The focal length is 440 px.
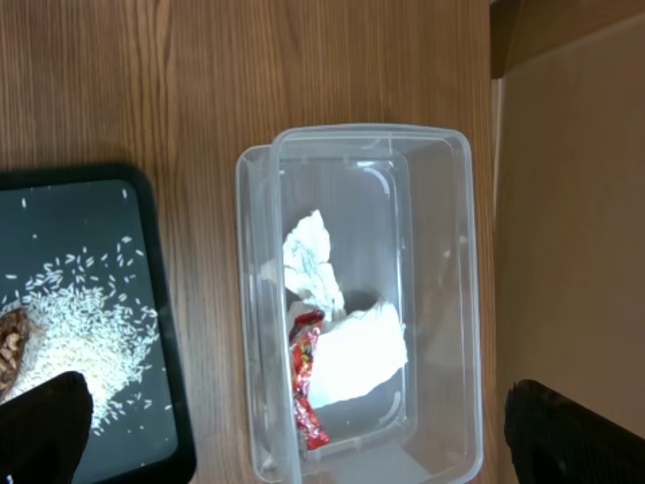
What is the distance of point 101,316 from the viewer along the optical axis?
1.155 feet

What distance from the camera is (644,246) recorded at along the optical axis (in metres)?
0.427

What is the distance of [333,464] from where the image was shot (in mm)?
440

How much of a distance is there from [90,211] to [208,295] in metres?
0.122

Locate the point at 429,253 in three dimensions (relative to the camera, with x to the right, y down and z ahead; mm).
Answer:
(108, 12, 449)

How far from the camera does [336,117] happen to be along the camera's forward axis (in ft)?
1.469

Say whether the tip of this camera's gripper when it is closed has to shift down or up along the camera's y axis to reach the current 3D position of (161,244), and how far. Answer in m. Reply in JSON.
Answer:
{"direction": "up", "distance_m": 0.032}

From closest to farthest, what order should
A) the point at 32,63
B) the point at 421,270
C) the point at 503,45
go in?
1. the point at 32,63
2. the point at 421,270
3. the point at 503,45

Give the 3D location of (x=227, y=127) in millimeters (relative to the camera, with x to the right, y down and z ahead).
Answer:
(-87, -106, 398)

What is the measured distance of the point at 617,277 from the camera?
44.9 centimetres

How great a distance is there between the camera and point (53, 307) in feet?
1.101

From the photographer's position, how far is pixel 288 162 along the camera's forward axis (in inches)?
16.71

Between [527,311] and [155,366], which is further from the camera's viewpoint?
[527,311]

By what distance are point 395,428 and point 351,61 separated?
39.9cm

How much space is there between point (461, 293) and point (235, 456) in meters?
0.263

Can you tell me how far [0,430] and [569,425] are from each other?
0.094m

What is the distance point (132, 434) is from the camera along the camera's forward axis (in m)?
0.366

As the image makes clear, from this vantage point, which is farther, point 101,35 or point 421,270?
point 421,270

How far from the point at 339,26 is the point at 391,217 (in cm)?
20.5

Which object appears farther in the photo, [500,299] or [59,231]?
[500,299]

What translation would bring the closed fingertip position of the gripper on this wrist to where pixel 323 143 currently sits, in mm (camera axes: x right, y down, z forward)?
(6, -114, 261)

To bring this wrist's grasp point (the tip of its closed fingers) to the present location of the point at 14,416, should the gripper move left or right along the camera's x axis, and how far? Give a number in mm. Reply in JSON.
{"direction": "left", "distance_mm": 45}

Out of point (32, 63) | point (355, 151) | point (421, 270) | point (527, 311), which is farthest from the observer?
point (527, 311)

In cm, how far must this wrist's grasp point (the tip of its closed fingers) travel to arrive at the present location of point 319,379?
32.6

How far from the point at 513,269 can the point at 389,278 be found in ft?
0.646

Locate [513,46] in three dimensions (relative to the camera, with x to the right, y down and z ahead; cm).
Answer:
(25.1, -25.7, 58.2)

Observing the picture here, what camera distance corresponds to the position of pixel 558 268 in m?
0.508
